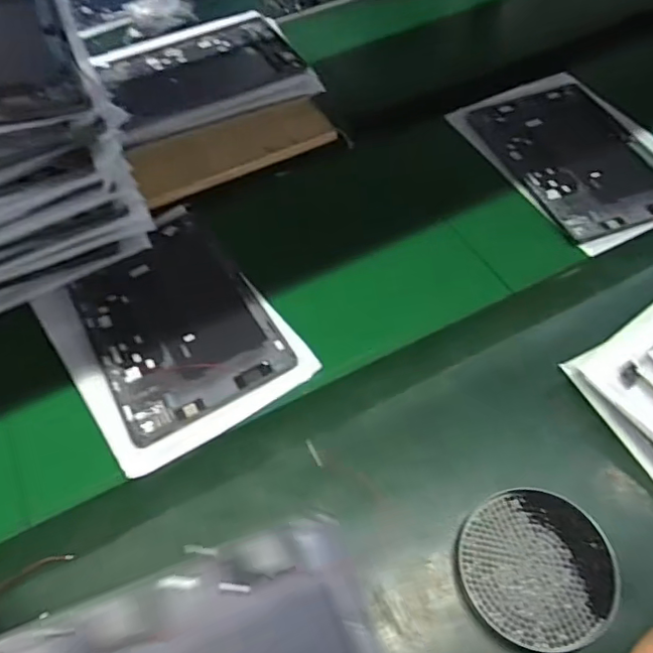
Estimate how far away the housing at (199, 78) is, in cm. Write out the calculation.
Edges: (113, 98), (290, 43)
Physical size ≈ 25.4 cm
Size in pixels = √((290 - 113)² + (98 - 43)²) = 185 px
Focal length ≈ 580 px
Depth = focal length × physical size / size in pixels = 580 × 25.4 / 185 = 79.6 cm
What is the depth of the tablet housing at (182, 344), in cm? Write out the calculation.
Edges: (164, 220), (252, 388)
Physical size ≈ 19.8 cm
Size in pixels = √((252 - 164)² + (388 - 220)²) = 190 px
Depth = focal length × physical size / size in pixels = 580 × 19.8 / 190 = 60.4 cm
